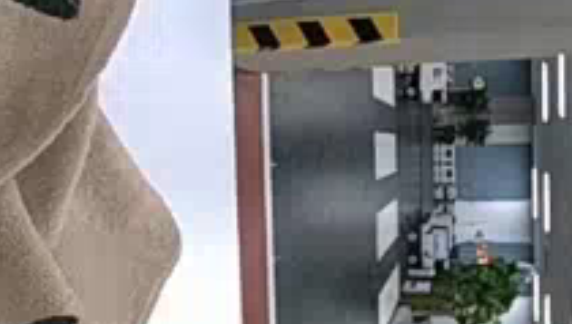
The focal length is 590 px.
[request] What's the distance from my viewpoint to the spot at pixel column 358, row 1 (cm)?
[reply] 207.8 centimeters
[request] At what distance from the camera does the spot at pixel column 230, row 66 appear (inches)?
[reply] 22.8 inches
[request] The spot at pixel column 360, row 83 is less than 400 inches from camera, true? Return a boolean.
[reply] True
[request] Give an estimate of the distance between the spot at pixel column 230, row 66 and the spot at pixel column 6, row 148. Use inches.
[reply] 13.1 inches
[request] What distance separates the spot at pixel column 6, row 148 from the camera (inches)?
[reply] 10.4 inches
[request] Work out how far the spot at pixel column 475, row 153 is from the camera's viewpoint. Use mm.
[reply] 7619 millimeters
